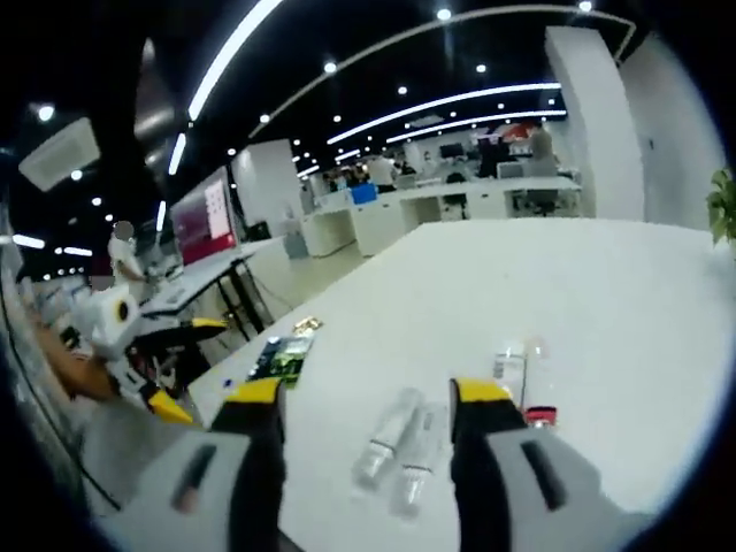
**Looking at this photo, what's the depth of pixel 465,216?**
Roughly 329.9 cm from the viewpoint.

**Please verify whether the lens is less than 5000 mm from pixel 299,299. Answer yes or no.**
yes

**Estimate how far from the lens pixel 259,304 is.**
It's 197.5 cm away.

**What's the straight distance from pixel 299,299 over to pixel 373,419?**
roughly 212.3 cm

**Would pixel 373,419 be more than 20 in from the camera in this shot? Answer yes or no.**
no

